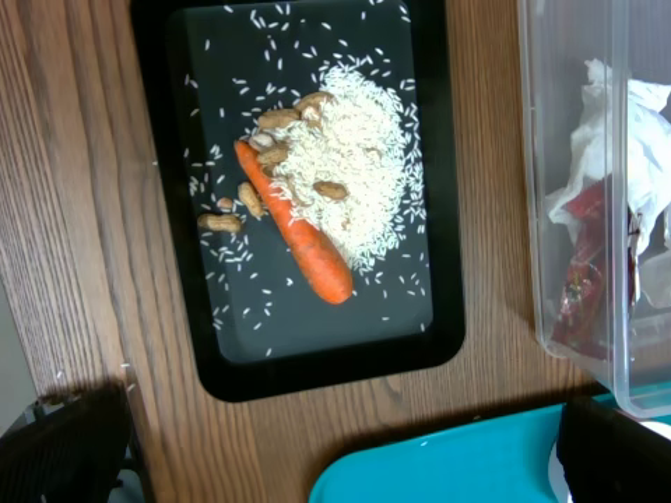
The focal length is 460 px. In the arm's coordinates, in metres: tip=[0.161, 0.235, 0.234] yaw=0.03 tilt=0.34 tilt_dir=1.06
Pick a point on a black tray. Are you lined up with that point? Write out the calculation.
Black tray: pixel (320, 344)
Going straight down, the gripper lands at: (284, 246)
Offset right in the image ≈ 0.028 m
Offset up in the image ≈ -0.077 m
Image right, in the arm's axes = (cos(yaw), sin(yaw)) = (cos(0.03), sin(0.03)) = (1.000, 0.030)
Image up, in the arm's axes = (-sin(yaw), cos(yaw)) = (-0.030, 1.000)
Move = offset right × image right + offset up × image up = 0.028 × (1.000, 0.030) + (-0.077) × (-0.030, 1.000) = (0.030, -0.076) m
New position = tip + move = (0.161, 0.235) + (0.030, -0.076) = (0.191, 0.159) m
Distance to move = √(0.030² + (-0.076)²) = 0.082 m
Lined up (within 0.02 m)? 0.082 ≥ 0.02, so no
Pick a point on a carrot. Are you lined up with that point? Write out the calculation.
Carrot: pixel (323, 267)
Going straight down, the gripper lands at: (284, 246)
Offset right in the image ≈ 0.027 m
Offset up in the image ≈ -0.012 m
Image right, in the arm's axes = (cos(yaw), sin(yaw)) = (cos(0.03), sin(0.03)) = (1.000, 0.030)
Image up, in the arm's axes = (-sin(yaw), cos(yaw)) = (-0.030, 1.000)
Move = offset right × image right + offset up × image up = 0.027 × (1.000, 0.030) + (-0.012) × (-0.030, 1.000) = (0.027, -0.011) m
New position = tip + move = (0.161, 0.235) + (0.027, -0.011) = (0.188, 0.224) m
Distance to move = √(0.027² + (-0.011)²) = 0.029 m
Lined up (within 0.02 m)? 0.029 ≥ 0.02, so no
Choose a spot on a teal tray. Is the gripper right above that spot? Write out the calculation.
Teal tray: pixel (478, 461)
Going straight down, the gripper lands at: (284, 246)
Offset right in the image ≈ 0.165 m
Offset up in the image ≈ -0.192 m
Image right, in the arm's axes = (cos(yaw), sin(yaw)) = (cos(0.03), sin(0.03)) = (1.000, 0.030)
Image up, in the arm's axes = (-sin(yaw), cos(yaw)) = (-0.030, 1.000)
Move = offset right × image right + offset up × image up = 0.165 × (1.000, 0.030) + (-0.192) × (-0.030, 1.000) = (0.171, -0.187) m
New position = tip + move = (0.161, 0.235) + (0.171, -0.187) = (0.332, 0.048) m
Distance to move = √(0.171² + (-0.187)²) = 0.253 m
Lined up (within 0.02 m)? 0.253 ≥ 0.02, so no
